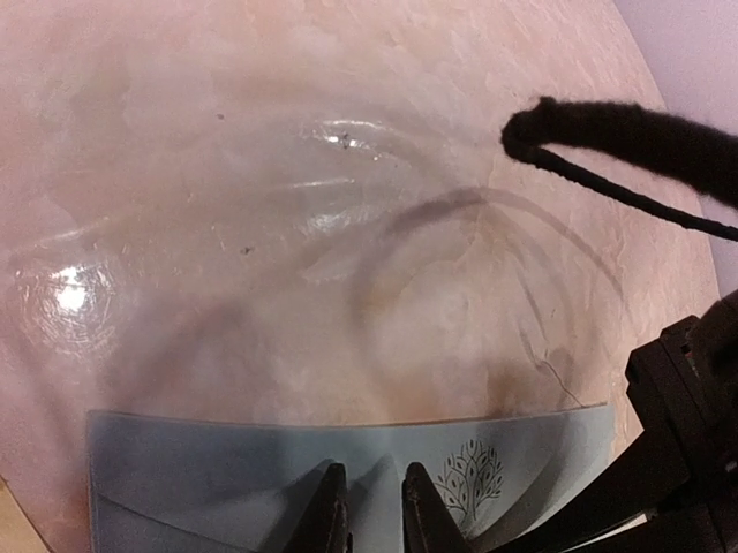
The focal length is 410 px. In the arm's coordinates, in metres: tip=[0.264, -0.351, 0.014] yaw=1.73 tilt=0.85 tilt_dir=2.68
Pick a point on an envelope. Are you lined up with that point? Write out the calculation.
Envelope: pixel (182, 486)
Spot straight below the gripper: (361, 473)
Gap right in the picture ≈ -0.047 m
Gap up in the picture ≈ 0.000 m
Picture right, in the arm's axes = (cos(yaw), sin(yaw)) = (cos(1.73), sin(1.73)) = (-0.159, 0.987)
Picture up, in the arm's axes = (-sin(yaw), cos(yaw)) = (-0.987, -0.159)
Move = gap right × picture right + gap up × picture up = -0.047 × (-0.159, 0.987) + 0.000 × (-0.987, -0.159) = (0.007, -0.046) m
Goal = tip + move = (0.264, -0.351) + (0.007, -0.046) = (0.271, -0.397) m
Length of the move = √(0.007² + (-0.046)²) = 0.047 m
Lined up (within 0.02 m)? 0.047 ≥ 0.02, so no
